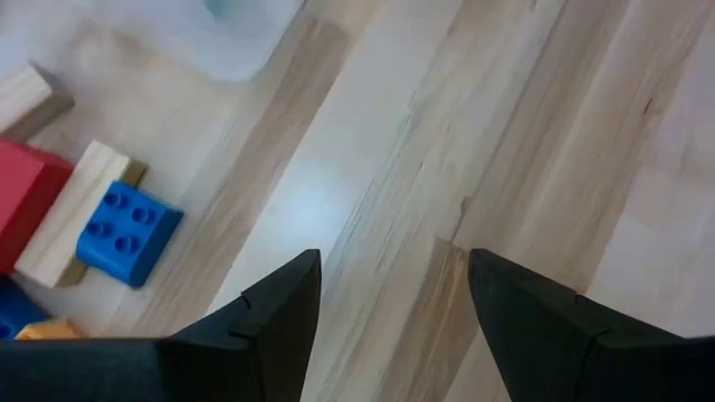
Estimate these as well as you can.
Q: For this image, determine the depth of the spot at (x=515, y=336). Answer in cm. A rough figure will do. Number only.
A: 8
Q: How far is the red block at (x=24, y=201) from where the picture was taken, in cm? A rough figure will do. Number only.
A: 17
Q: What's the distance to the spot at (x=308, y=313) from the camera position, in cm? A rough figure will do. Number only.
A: 9
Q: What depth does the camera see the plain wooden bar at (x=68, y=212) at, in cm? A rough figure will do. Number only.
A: 18
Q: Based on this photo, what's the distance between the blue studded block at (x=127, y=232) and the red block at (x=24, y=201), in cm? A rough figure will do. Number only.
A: 5
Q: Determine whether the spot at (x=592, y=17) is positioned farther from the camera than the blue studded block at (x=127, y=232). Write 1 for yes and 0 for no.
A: 1
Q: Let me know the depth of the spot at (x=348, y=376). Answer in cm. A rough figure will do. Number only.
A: 19
